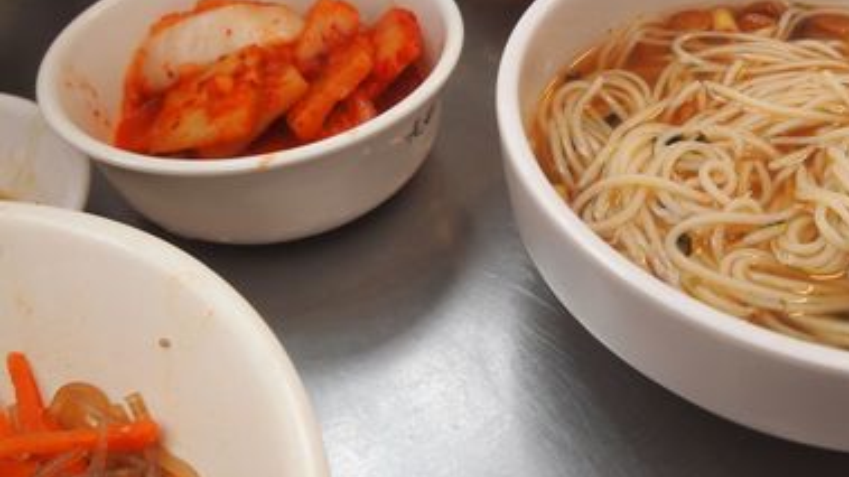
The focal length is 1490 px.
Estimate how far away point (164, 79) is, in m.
0.451
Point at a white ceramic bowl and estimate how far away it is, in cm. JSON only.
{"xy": [263, 178], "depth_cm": 39.9}
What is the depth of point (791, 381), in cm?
32.5
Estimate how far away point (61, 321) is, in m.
0.364
